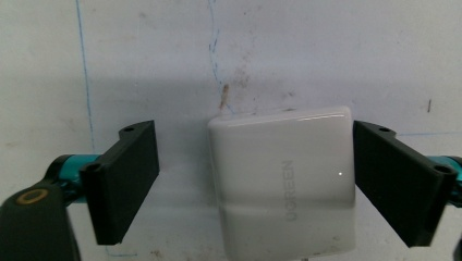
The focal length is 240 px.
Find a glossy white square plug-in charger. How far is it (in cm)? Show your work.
Pixel: (282, 149)
Opposite edges: (217, 191), (353, 179)
Apparent size = sqrt((353 - 217)^2 + (191 - 179)^2) = 137 px
Real size ≈ 4.4 cm
Depth = focal length * real size / apparent size = 240 * 4.4 / 137 = 7.7 cm
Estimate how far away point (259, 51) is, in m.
0.095
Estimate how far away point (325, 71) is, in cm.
9.6
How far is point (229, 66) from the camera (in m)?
0.096
